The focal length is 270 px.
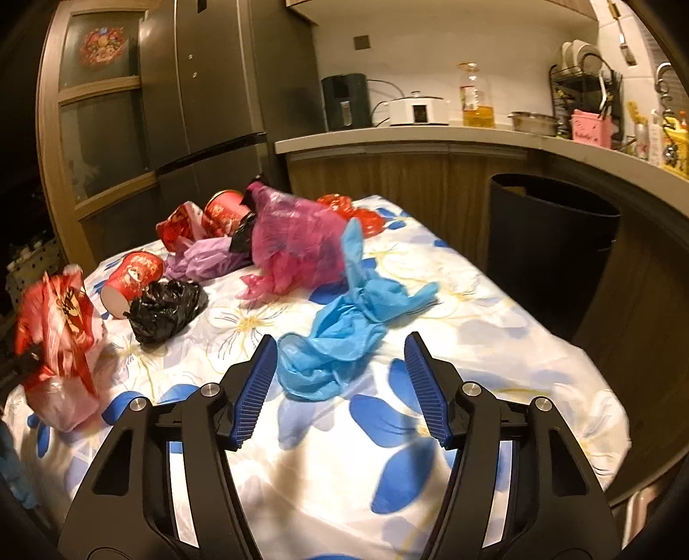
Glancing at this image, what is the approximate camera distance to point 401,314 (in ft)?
0.697

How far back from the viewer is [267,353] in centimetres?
10.5

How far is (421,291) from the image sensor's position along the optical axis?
216 mm

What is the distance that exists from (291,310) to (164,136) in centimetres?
122.2

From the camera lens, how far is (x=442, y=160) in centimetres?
77.8

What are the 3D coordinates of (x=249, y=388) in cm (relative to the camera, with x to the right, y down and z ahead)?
(-3.2, 4.0, 8.1)

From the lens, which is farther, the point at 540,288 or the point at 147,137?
the point at 147,137

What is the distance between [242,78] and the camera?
679 mm

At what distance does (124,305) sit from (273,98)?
964mm

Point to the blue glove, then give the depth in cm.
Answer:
(339, 340), 16.8 cm

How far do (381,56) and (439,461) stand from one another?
61.57 inches

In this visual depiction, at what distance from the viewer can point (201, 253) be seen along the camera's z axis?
10.71 inches

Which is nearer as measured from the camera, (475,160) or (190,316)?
(190,316)

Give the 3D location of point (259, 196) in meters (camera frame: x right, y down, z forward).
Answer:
(-0.073, -0.070, 0.221)

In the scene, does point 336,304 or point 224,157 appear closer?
point 336,304

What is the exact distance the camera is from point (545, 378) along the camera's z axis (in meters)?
0.130

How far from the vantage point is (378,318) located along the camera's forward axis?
0.200 metres

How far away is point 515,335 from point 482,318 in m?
0.034
